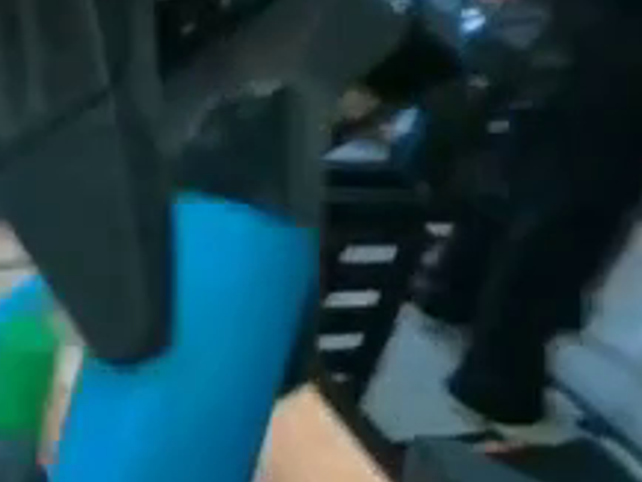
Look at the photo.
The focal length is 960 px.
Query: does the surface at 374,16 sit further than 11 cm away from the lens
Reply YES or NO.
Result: YES
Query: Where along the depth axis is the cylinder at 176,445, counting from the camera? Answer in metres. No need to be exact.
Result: roughly 0.13 m
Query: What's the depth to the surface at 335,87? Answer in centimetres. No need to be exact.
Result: roughly 18 cm
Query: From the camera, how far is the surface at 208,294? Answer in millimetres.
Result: roughly 130 mm
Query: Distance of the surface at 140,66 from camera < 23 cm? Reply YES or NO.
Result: YES
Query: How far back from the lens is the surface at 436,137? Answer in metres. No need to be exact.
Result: roughly 0.78 m
